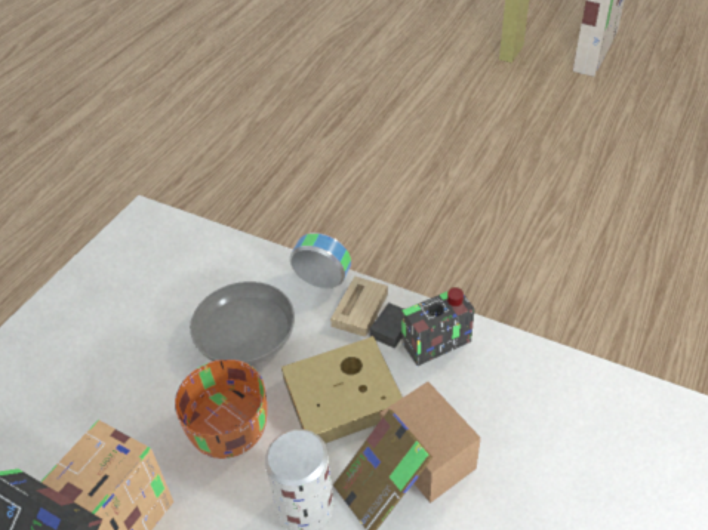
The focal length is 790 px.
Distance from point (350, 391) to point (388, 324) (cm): 12.2
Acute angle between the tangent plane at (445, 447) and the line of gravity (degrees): 90
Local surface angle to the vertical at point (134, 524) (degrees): 0
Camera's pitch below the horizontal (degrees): 47
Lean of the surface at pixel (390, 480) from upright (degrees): 46
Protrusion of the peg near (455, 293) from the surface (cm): 1.4
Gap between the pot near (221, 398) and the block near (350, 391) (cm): 3.1
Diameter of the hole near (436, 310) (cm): 2.2
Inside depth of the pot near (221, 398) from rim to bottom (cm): 5.9
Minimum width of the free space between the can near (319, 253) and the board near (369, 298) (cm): 1.0
